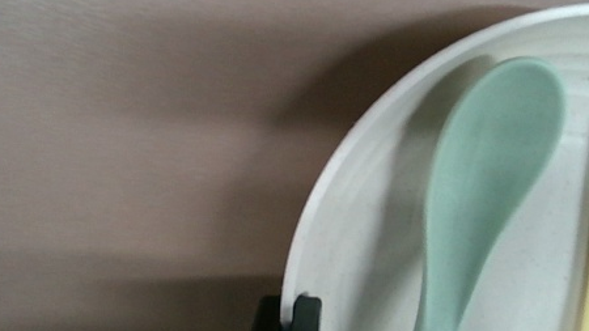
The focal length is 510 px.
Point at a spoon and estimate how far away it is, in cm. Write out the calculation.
Position in the image: (487, 175)
Edges: (419, 306), (537, 60)
Apparent size = sqrt((537 - 419)^2 + (306 - 60)^2) = 273 px
Physical size: about 8.6 cm
Depth = focal length * physical size / apparent size = 510 * 8.6 / 273 = 16.1 cm
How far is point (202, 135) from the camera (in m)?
0.152
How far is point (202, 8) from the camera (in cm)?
14.3
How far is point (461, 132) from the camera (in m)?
0.149
